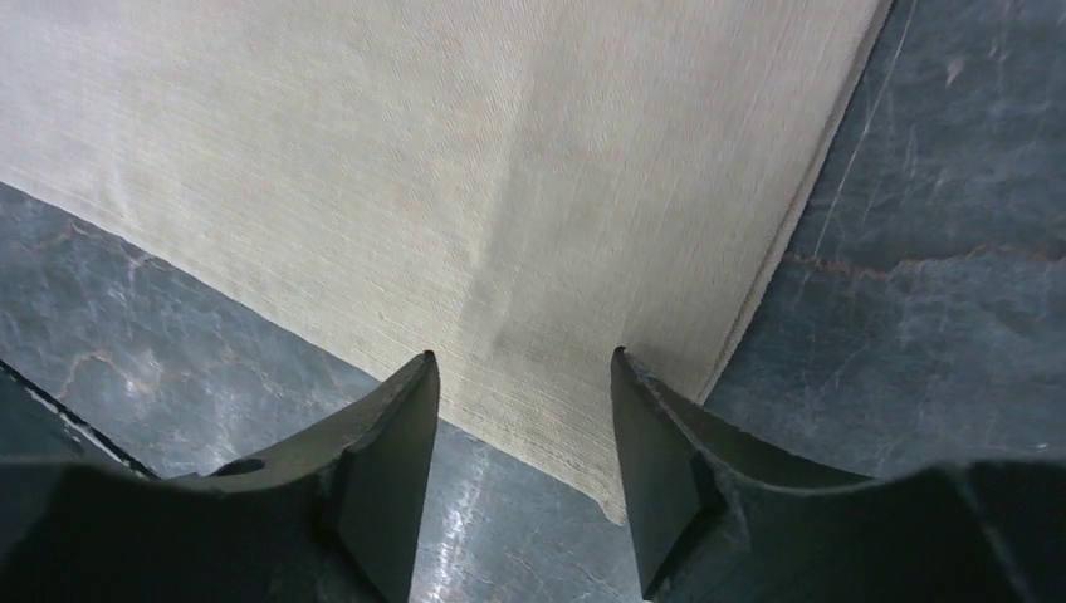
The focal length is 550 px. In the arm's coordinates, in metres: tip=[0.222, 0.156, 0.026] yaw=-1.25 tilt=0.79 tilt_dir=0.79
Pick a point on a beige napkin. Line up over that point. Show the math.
Beige napkin: pixel (490, 181)
Going straight down, the gripper lands at: (549, 347)
Error right in the picture ≈ -0.018 m
Error up in the picture ≈ 0.050 m
Picture right, in the arm's axes = (cos(yaw), sin(yaw)) = (cos(-1.25), sin(-1.25)) = (0.315, -0.949)
Picture up, in the arm's axes = (-sin(yaw), cos(yaw)) = (0.949, 0.315)
Move = error right * picture right + error up * picture up = -0.018 * (0.315, -0.949) + 0.050 * (0.949, 0.315) = (0.042, 0.033) m
New position = tip + move = (0.222, 0.156) + (0.042, 0.033) = (0.264, 0.189) m
Length of the move = sqrt(0.042^2 + 0.033^2) = 0.053 m
Lined up before moving (within 0.02 m)? 0.053 >= 0.02, so no
